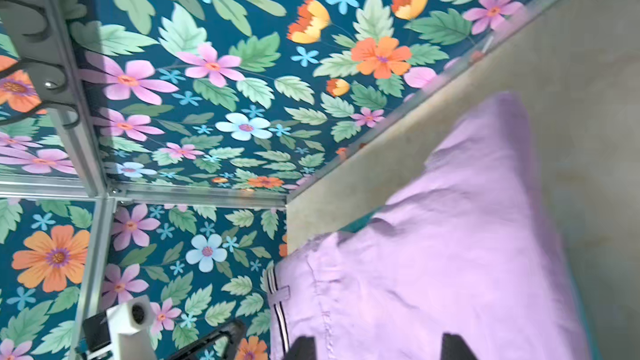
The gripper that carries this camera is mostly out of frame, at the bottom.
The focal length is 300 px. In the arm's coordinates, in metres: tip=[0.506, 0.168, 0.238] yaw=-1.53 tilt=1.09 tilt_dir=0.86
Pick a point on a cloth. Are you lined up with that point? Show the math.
Cloth: at (453, 262)
Spot straight below the gripper: (526, 314)
Offset right in the picture ≈ -0.039 m
Offset up in the picture ≈ 0.024 m
Picture right, in the arm's axes = (cos(yaw), sin(yaw)) = (cos(-1.53), sin(-1.53)) = (0.041, -0.999)
Picture up, in the arm's axes = (-sin(yaw), cos(yaw)) = (0.999, 0.041)
Move = offset right · picture right + offset up · picture up = -0.039 · (0.041, -0.999) + 0.024 · (0.999, 0.041) = (0.022, 0.040) m
Goal = tip + move = (0.506, 0.168) + (0.022, 0.040) = (0.528, 0.208) m
Distance to move = √(0.022² + 0.040²) = 0.046 m
Lined up (within 0.02 m)? 0.046 ≥ 0.02, so no
